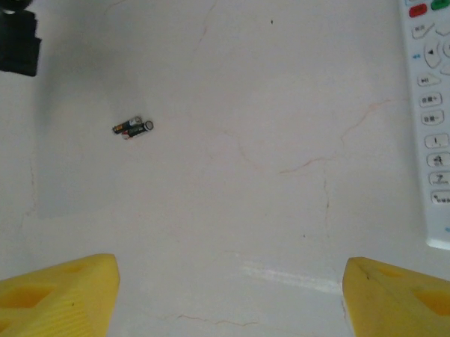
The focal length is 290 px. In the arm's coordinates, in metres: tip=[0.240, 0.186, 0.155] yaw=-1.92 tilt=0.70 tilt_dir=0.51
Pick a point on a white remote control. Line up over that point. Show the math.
White remote control: pixel (433, 10)
Spot straight below the gripper: (334, 205)
Error right in the picture: about 0.056 m
Error up in the picture: about 0.118 m
Picture right, in the arm's axes = (cos(yaw), sin(yaw)) = (cos(-1.92), sin(-1.92)) = (-0.342, -0.940)
Picture up, in the arm's axes = (-sin(yaw), cos(yaw)) = (0.940, -0.342)
Move = error right * picture right + error up * picture up = 0.056 * (-0.342, -0.940) + 0.118 * (0.940, -0.342) = (0.092, -0.093) m
Goal = tip + move = (0.240, 0.186) + (0.092, -0.093) = (0.332, 0.093) m
Distance to move = sqrt(0.092^2 + (-0.093)^2) = 0.131 m
Lined up before the move (within 0.02 m)? 0.131 >= 0.02, so no
